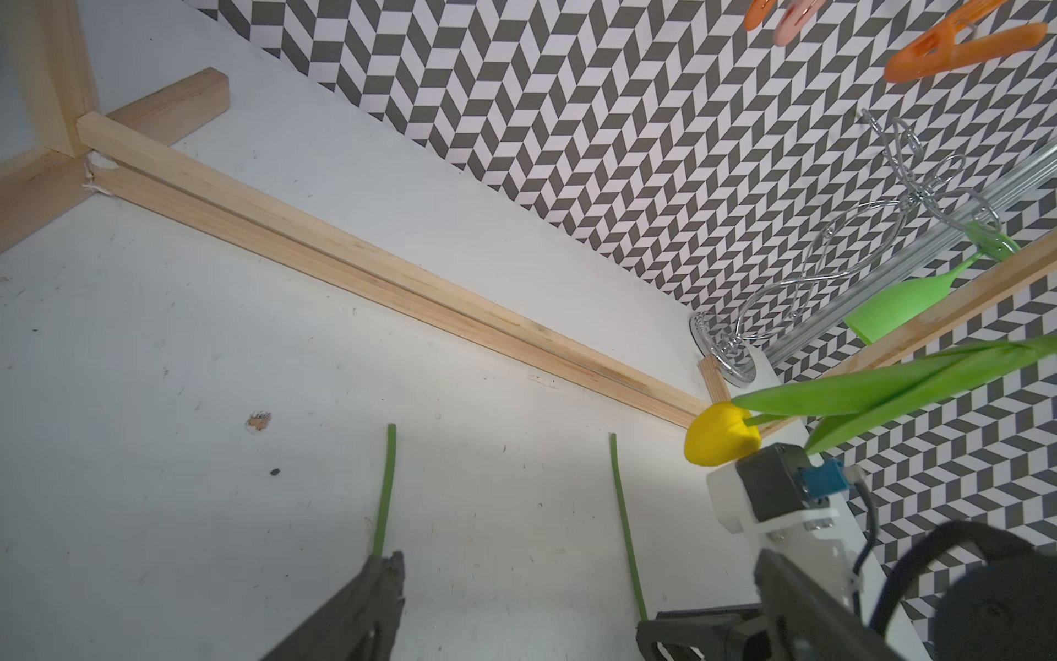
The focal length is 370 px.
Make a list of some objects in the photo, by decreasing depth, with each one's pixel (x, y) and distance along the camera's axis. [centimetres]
- metal wire stand: [726, 339], 63.2 cm
- green spatula: [896, 304], 48.2 cm

